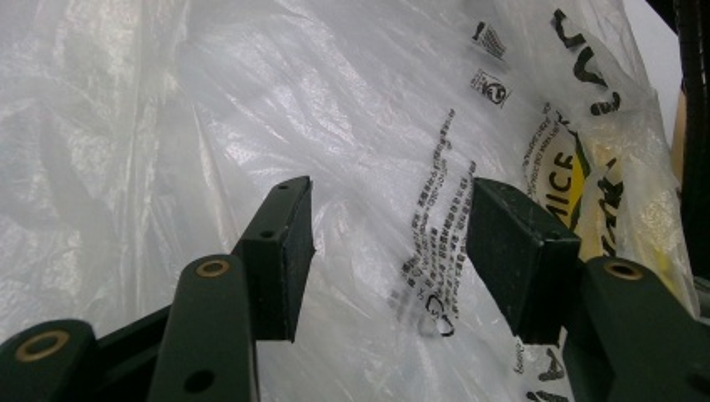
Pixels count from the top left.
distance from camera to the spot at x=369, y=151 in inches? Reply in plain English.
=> Approximately 6 in.
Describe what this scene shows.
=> A dark two-fingered gripper reaches in from the bottom of the view with its jaws open. Behind it is a wrinkled, translucent plastic sheet or bag with black printing, and a patch of yellow and black print on the right.
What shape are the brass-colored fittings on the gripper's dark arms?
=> Round rings
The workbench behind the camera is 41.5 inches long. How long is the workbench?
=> The workbench is 41.5 inches long.
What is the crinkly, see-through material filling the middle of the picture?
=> Printed clear plastic
